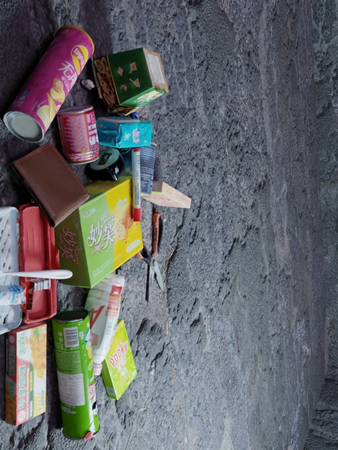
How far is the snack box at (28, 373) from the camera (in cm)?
95.9
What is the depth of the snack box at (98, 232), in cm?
109.0
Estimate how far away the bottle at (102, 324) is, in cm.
111.7
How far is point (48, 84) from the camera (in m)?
0.902
